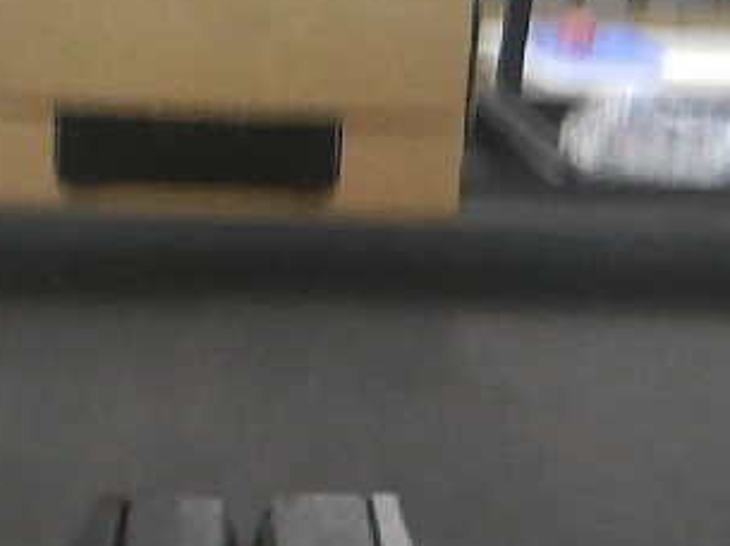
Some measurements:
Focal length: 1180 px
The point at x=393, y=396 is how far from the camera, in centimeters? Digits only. 85.9
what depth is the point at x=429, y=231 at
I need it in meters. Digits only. 0.996
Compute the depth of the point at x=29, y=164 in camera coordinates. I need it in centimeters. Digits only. 94.2
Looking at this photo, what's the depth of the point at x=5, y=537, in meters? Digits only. 0.648
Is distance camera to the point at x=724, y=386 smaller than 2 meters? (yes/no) Yes.
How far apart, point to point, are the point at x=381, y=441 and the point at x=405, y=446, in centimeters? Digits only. 1.6
